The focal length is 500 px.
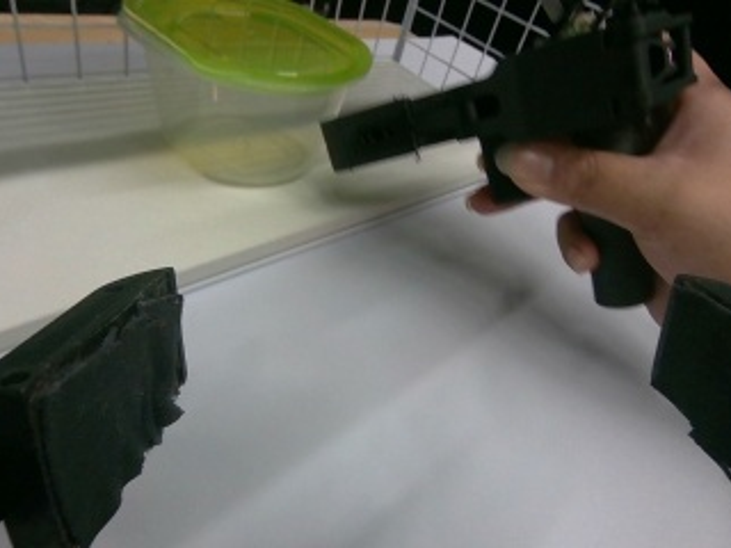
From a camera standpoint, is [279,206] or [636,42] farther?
[279,206]

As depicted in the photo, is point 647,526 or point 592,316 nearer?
point 647,526

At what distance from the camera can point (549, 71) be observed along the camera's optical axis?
0.164 metres

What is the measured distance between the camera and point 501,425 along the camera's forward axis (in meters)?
0.195

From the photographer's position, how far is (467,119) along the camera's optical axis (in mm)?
182

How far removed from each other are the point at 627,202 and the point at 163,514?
0.583ft

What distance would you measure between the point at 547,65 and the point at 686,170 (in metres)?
0.059

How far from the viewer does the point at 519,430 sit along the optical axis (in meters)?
0.195

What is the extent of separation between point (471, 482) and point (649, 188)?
0.119 m

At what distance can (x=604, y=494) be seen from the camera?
18.4 cm

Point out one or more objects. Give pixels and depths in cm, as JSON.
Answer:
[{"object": "container", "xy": [241, 92], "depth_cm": 19.4}, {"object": "pale table sheet", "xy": [437, 377], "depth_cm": 20.3}]

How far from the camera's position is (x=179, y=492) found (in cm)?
14.5

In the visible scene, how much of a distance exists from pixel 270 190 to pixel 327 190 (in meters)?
0.030

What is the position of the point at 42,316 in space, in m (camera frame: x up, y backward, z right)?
(-0.013, -0.158, -0.103)

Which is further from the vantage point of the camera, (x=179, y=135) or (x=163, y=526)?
(x=179, y=135)

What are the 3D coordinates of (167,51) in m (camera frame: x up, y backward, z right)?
(0.085, -0.188, -0.075)

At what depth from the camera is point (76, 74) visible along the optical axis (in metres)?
0.267

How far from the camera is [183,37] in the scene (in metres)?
0.196
